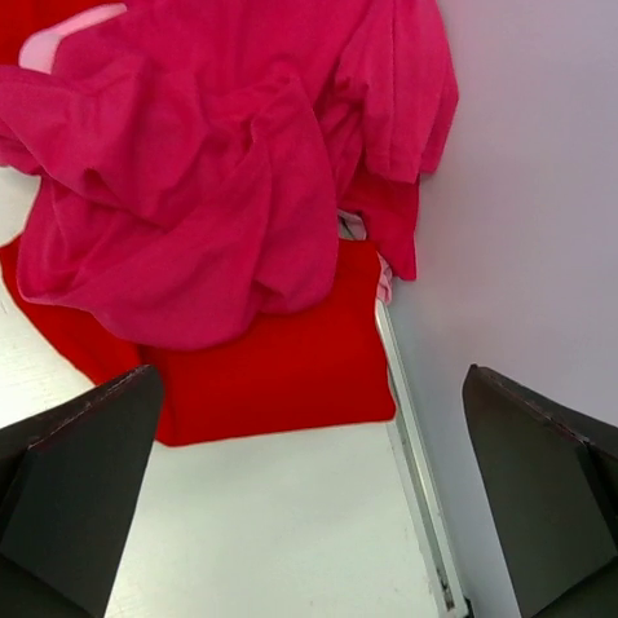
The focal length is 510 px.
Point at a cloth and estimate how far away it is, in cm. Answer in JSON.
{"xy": [185, 146], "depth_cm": 32.6}
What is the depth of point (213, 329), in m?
0.358
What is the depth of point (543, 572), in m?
0.097
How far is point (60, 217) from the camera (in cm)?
31.5
